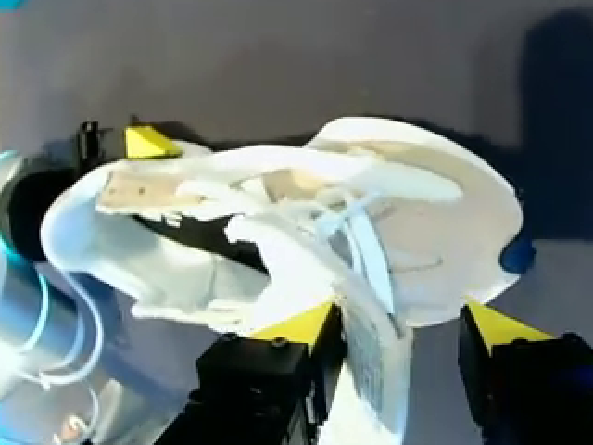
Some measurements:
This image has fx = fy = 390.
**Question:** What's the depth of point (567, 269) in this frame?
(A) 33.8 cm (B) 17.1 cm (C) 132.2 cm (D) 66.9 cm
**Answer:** B

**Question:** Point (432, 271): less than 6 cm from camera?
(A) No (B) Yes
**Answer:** A

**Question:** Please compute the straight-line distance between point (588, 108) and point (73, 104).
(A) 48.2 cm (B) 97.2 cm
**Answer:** A

